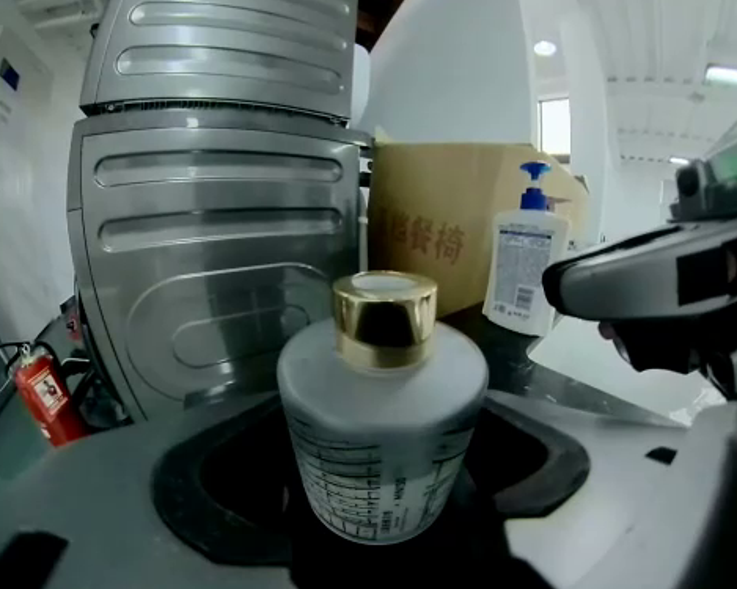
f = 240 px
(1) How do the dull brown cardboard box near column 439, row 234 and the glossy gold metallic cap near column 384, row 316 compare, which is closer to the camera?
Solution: Should be the glossy gold metallic cap.
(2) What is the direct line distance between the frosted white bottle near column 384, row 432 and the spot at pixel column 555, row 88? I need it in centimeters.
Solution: Estimated: 324.6cm.
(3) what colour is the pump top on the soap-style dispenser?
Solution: blue
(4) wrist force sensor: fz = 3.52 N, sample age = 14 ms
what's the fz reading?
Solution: 3.52 N
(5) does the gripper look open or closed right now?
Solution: can't tell for sure from this view
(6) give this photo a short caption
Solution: close-up of a frosted bottle near metal panels
